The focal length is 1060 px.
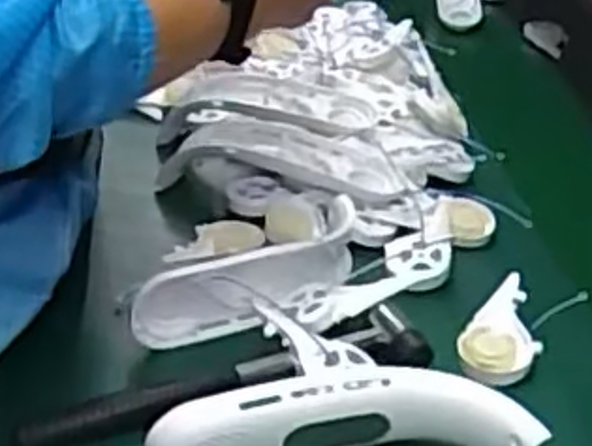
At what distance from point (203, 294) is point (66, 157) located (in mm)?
131

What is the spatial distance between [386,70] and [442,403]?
19.48 inches

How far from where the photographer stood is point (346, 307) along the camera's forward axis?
0.683 meters

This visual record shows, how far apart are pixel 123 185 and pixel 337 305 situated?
26.6cm

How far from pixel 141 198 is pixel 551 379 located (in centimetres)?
36.0

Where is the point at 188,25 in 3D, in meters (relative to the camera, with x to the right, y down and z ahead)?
(-0.060, -0.111, 0.585)

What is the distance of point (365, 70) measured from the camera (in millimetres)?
1000

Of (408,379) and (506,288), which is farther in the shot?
(506,288)

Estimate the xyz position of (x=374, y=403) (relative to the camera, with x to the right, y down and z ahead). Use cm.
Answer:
(4.1, 9.4, 56.8)

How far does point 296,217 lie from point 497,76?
0.415 m

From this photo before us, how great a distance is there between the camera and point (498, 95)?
109.7 cm

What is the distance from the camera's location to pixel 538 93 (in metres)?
1.104

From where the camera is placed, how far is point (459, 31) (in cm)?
130.2

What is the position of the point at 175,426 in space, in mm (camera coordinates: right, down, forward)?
(-61, 102, 544)

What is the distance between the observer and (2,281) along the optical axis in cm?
62.2

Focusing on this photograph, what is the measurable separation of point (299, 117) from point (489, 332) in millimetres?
285

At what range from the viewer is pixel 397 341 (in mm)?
661

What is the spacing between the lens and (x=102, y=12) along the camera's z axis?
496 millimetres

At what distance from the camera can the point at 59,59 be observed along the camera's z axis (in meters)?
0.470

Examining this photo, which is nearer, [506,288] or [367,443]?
[367,443]
